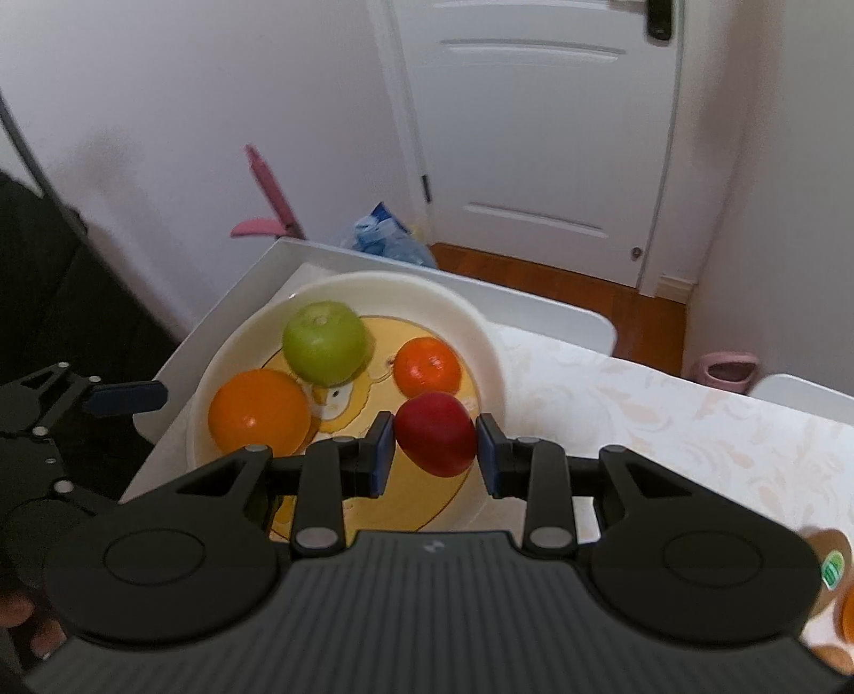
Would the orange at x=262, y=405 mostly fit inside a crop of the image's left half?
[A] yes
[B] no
A
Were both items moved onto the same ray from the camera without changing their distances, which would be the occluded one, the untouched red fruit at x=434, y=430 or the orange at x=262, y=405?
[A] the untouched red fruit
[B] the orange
B
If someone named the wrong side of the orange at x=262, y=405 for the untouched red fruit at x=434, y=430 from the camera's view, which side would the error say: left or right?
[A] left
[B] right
A
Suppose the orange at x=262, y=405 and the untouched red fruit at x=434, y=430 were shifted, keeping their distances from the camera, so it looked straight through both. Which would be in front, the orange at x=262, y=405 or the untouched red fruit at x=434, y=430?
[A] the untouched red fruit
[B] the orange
A
